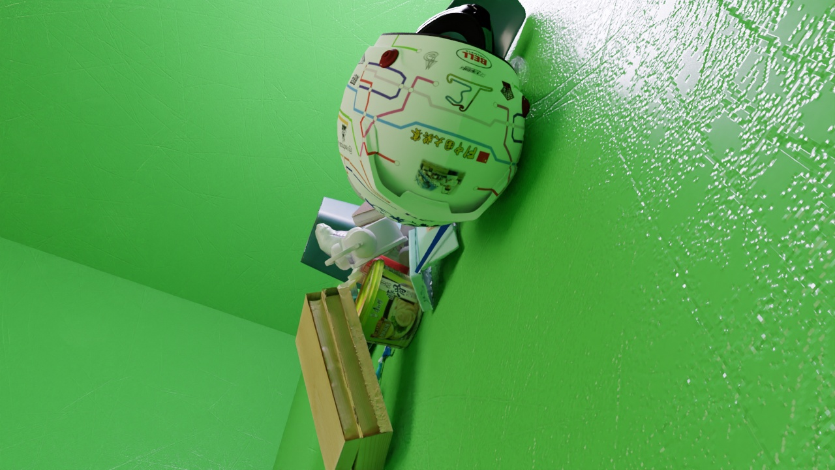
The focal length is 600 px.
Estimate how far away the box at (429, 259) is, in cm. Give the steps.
Endpoints: (429, 227), (430, 312)
True span ≈ 13.7 cm
Span in pixels = sqrt((430 - 429)^2 + (312 - 227)^2) = 85 px
Distance from the camera = focal length * true span / span in pixels = 600 * 13.7 / 85 = 96.7 cm
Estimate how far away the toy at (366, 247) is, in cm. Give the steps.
Endpoints: (318, 244), (407, 238)
True span ≈ 18.1 cm
Span in pixels = sqrt((407 - 318)^2 + (244 - 238)^2) = 89 px
Distance from the camera = focal length * true span / span in pixels = 600 * 18.1 / 89 = 122.0 cm
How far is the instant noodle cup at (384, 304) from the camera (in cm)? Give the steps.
Endpoints: (384, 260), (384, 345)
True span ≈ 14.3 cm
Span in pixels = 345 - 260 = 85 px
Distance from the camera = focal length * true span / span in pixels = 600 * 14.3 / 85 = 100.9 cm
